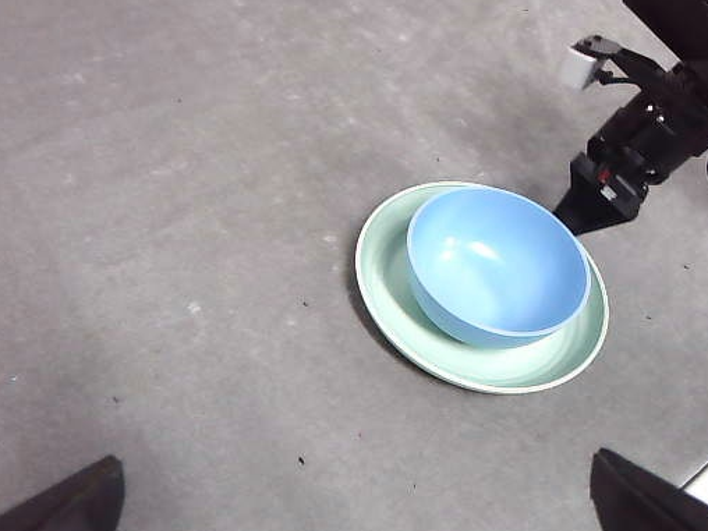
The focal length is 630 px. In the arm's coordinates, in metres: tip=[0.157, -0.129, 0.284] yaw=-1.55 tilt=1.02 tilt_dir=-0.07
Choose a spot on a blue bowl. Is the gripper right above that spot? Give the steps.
Blue bowl: pixel (499, 276)
Where the gripper would land: below the picture
Offset right in the picture ≈ 0.149 m
Offset up in the picture ≈ 0.283 m
Picture right, in the arm's axes = (cos(yaw), sin(yaw)) = (cos(-1.55), sin(-1.55)) = (0.021, -1.000)
Picture up, in the arm's axes = (-sin(yaw), cos(yaw)) = (1.000, 0.021)
Move = offset right · picture right + offset up · picture up = 0.149 · (0.021, -1.000) + 0.283 · (1.000, 0.021) = (0.286, -0.143) m
Target = tip + move = (0.157, -0.129) + (0.286, -0.143) = (0.443, -0.272) m
Length of the move = √(0.286² + (-0.143)²) = 0.320 m
Lined up (within 0.02 m)? 0.320 ≥ 0.02, so no
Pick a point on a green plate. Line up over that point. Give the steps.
Green plate: pixel (534, 367)
Where the gripper would land: below the picture
Offset right in the picture ≈ 0.169 m
Offset up in the picture ≈ 0.208 m
Picture right, in the arm's axes = (cos(yaw), sin(yaw)) = (cos(-1.55), sin(-1.55)) = (0.021, -1.000)
Picture up, in the arm's axes = (-sin(yaw), cos(yaw)) = (1.000, 0.021)
Move = offset right · picture right + offset up · picture up = 0.169 · (0.021, -1.000) + 0.208 · (1.000, 0.021) = (0.212, -0.165) m
Target = tip + move = (0.157, -0.129) + (0.212, -0.165) = (0.369, -0.294) m
Length of the move = √(0.212² + (-0.165)²) = 0.269 m
Lined up already (within 0.02 m)? 0.269 ≥ 0.02, so no
